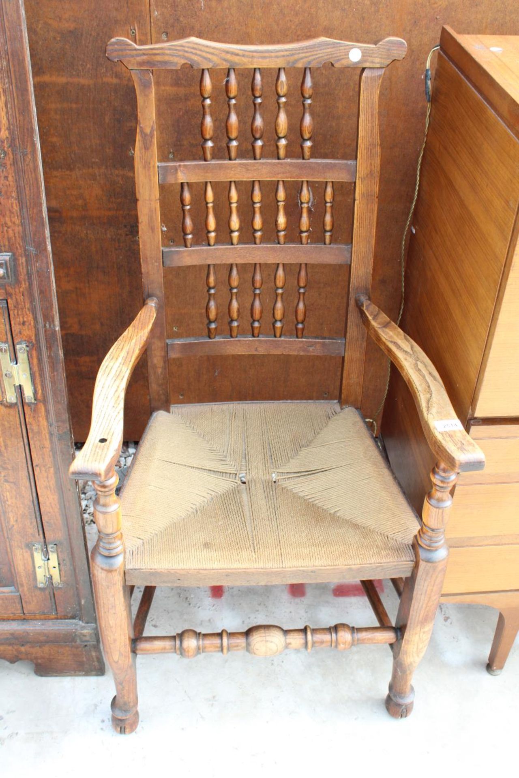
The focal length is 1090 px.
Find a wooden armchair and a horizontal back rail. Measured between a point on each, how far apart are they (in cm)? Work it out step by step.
Wooden armchair: pixel (261, 449), depth ≈ 201.5 cm
Horizontal back rail: pixel (254, 54), depth ≈ 186.4 cm
Gap across the image ≈ 68.4 cm
Depth gap = 201.5 − 186.4 = 15.1 cm
Total distance = √(gap across the image² + depth gap²) = √(68.4² + 15.1²) = 70.0 cm
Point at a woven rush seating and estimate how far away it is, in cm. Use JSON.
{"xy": [264, 496], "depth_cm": 190.1}
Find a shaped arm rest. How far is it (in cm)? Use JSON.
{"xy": [112, 398], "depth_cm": 175.2}
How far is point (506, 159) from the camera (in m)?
1.682
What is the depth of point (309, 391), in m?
2.569
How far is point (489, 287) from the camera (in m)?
1.740
